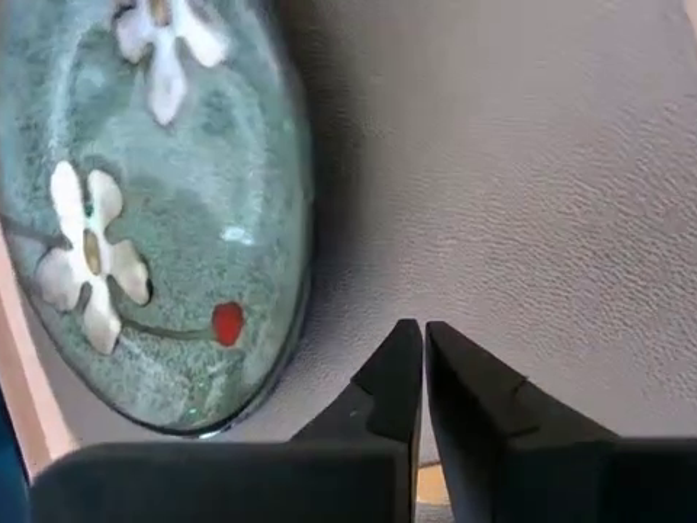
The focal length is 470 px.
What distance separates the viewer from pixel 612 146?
0.115 meters

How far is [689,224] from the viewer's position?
4.27 inches

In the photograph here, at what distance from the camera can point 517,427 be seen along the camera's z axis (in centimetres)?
6.0

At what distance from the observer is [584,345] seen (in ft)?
0.417

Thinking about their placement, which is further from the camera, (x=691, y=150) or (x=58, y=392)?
(x=58, y=392)

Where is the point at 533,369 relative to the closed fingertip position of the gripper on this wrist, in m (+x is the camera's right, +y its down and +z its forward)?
(0.037, 0.013, 0.029)

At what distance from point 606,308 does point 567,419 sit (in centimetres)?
7.3

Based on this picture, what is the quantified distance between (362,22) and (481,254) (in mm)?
82

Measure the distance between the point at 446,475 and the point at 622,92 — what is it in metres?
0.099

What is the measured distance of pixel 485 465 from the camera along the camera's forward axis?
0.066 m

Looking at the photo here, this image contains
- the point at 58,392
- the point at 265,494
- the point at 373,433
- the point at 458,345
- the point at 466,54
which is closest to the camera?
the point at 265,494

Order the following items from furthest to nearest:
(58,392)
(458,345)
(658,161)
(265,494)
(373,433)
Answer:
(58,392) → (658,161) → (458,345) → (373,433) → (265,494)

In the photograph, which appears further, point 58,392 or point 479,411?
point 58,392

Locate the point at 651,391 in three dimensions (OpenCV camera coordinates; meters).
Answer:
(0.081, 0.035, 0.120)

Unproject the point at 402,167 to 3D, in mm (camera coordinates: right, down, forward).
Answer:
(17, -30, 149)

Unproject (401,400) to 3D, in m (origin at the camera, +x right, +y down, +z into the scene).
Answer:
(0.008, 0.020, 0.068)

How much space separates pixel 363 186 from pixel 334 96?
0.032 meters

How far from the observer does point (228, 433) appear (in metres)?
0.225

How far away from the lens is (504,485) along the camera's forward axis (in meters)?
0.059

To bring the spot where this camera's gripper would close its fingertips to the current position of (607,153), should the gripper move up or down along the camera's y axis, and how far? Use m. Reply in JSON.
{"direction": "up", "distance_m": 0.047}

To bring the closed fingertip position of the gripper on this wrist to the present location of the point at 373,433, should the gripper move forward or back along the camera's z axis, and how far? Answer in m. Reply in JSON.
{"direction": "back", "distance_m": 0.049}

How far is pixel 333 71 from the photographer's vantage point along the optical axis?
0.158 meters

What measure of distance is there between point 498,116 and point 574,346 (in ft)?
0.224

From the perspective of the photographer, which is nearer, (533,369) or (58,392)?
(533,369)

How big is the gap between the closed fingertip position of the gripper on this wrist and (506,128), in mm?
65

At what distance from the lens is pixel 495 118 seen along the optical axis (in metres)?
0.130

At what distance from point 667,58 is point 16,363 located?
1.357ft
